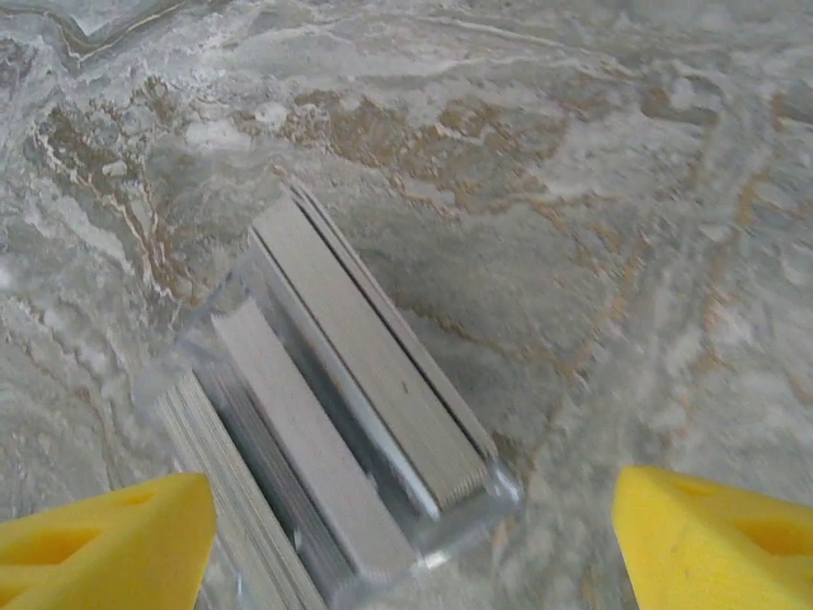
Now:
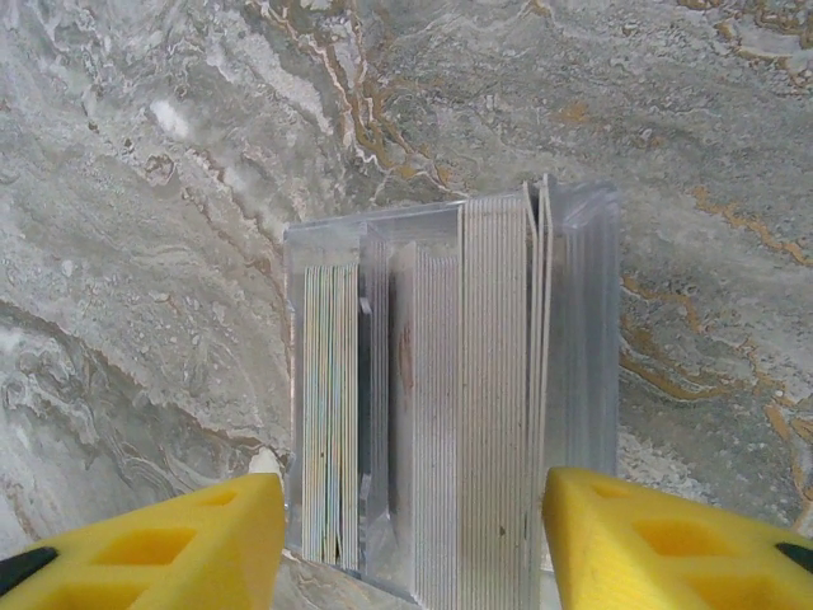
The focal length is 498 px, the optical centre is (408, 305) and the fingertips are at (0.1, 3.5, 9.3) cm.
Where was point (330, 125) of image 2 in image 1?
[132, 267]
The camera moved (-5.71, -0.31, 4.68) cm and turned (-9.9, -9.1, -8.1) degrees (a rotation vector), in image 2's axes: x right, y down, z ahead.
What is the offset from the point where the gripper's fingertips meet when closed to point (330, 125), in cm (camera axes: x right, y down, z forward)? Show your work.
In image 1: (132, 267)
Lens distortion: small
With the camera's turn undone = (132, 267) rotated by (9.9, 9.1, 8.1) degrees = (234, 152)
Disparity in x = 234 - 330 = -96 px
Pixels from centre = 234 - 408 = -174 px
Depth = (focal length * move right - pixels from centre * move ahead) / disparity = (498 * (-5.71) - (-174) * 4.68) / (-96) = (-2843.58 - (-814.32)) / (-96) = -2029.26 / (-96) = 21.1 cm
Right of the camera = (x - centre x) * depth / focal length = (330 - 408) * 21.1 / 498 = -3.3 cm
Down from the camera = (y - centre y) * depth / focal length = (125 - 305) * 21.1 / 498 = -7.6 cm
Offset = (right, down, depth) - fingertips = (-3.3, -7.6, 21.1) - (0.1, 3.5, 9.3) = (-3.4, -11.1, 11.8) cm
Is that point where the fingertips would close? no
